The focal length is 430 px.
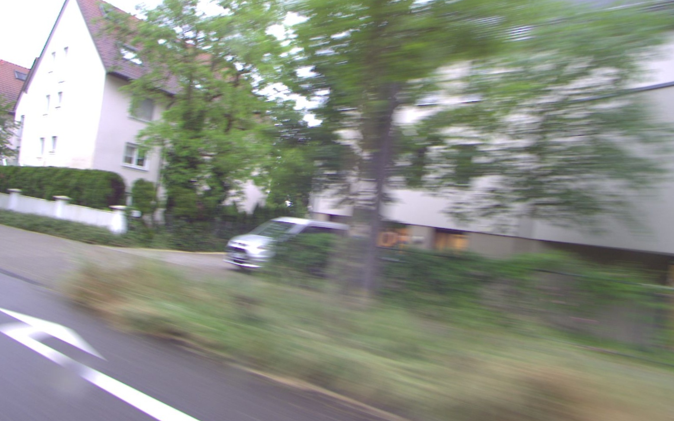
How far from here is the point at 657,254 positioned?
11.6 metres

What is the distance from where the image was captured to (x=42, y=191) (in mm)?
17456

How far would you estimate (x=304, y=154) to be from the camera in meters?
12.4

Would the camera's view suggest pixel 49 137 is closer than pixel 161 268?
No

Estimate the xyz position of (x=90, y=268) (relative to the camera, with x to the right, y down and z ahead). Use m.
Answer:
(-3.84, 0.88, 6.48)

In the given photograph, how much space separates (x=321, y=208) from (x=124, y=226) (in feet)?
25.3

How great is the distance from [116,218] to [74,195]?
296cm

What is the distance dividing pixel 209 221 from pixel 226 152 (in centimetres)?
345

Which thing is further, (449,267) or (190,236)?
(190,236)

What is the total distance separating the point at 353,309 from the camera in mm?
8479

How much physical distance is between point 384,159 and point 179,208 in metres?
10.9

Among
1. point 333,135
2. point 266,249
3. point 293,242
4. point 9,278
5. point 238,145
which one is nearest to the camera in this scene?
point 9,278

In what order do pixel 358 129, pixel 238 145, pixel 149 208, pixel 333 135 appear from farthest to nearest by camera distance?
pixel 238 145, pixel 149 208, pixel 333 135, pixel 358 129

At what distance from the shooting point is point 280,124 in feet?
33.8

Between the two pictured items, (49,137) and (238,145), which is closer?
(238,145)

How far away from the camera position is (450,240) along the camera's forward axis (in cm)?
1508

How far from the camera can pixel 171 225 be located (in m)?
16.6

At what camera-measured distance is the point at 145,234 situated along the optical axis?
1535 cm

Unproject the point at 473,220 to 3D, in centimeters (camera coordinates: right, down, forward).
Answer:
(457, 32, 1447)

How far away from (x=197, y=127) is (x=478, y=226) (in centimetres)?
1235

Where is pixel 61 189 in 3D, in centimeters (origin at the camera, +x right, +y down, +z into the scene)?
(-1113, -83, 1685)

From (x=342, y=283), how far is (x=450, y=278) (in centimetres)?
342

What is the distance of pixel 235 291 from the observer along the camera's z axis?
6730mm
